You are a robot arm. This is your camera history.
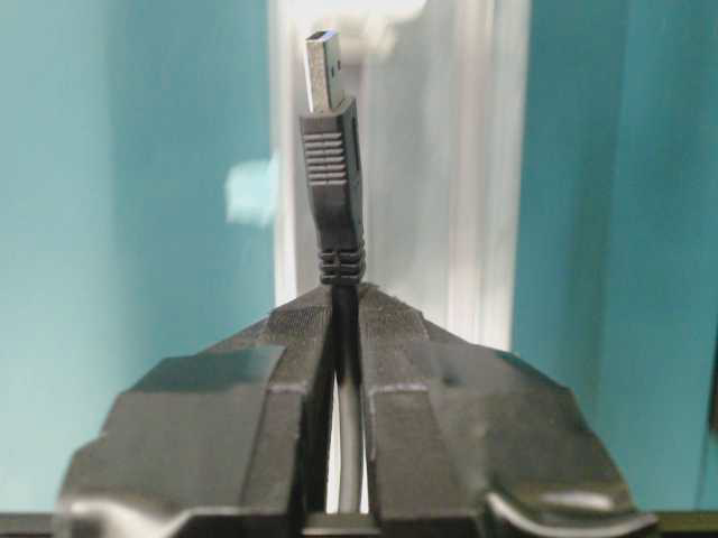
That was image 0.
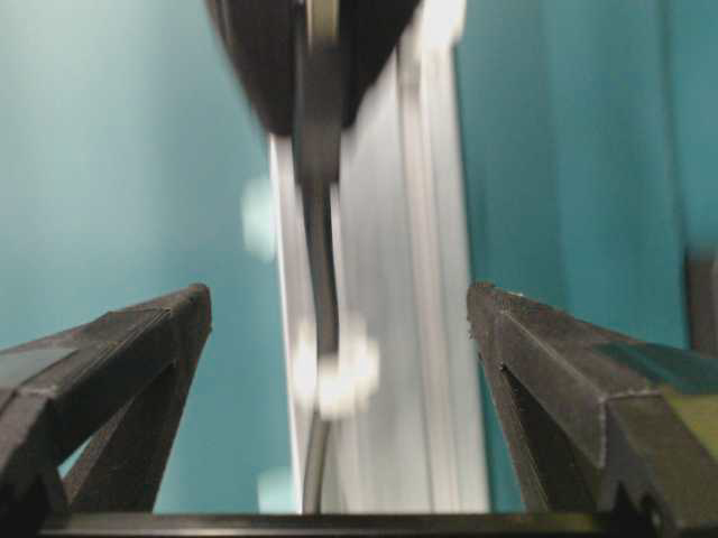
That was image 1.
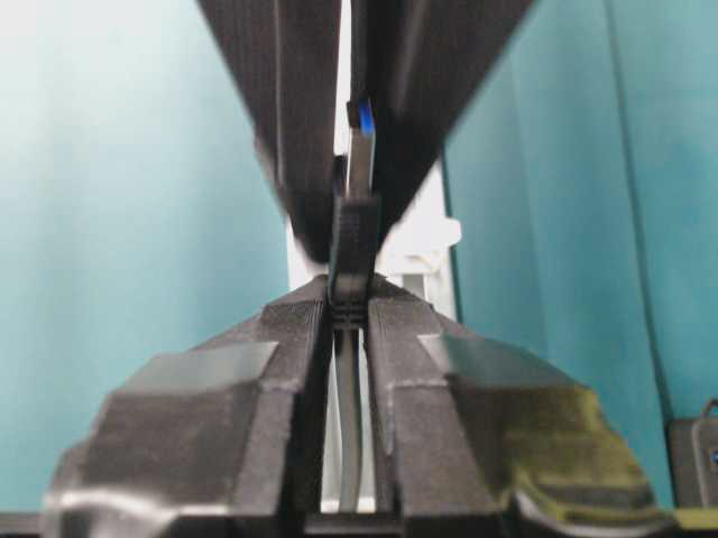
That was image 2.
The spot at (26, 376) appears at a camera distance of 0.27m.
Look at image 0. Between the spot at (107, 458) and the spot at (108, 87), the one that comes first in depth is the spot at (107, 458).
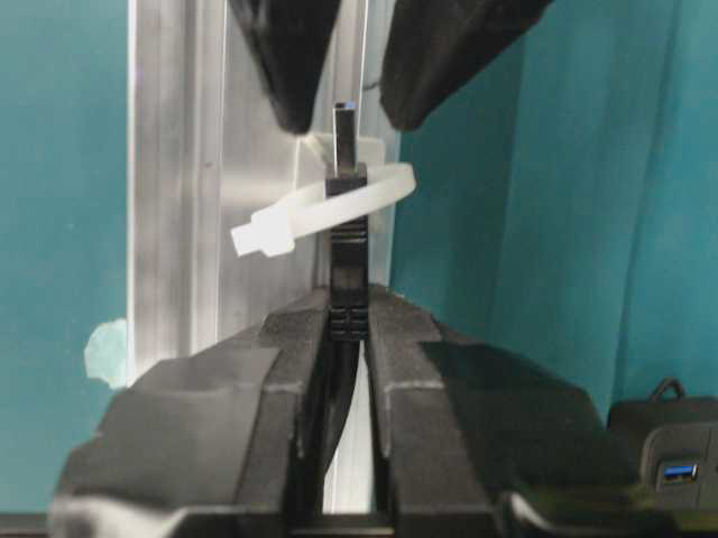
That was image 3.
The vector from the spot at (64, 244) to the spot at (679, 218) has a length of 0.18m.
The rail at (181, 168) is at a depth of 0.16m.
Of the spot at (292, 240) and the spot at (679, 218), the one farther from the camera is the spot at (679, 218).
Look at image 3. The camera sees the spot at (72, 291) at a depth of 0.18m.
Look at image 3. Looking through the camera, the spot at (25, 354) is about 0.18m away.
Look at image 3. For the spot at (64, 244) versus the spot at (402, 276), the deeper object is the spot at (402, 276).
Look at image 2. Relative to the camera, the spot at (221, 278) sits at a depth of 0.28m.
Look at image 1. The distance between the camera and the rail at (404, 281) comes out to 0.24m.
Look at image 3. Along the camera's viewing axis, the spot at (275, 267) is 0.17m out.
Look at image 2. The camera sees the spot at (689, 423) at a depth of 0.28m.
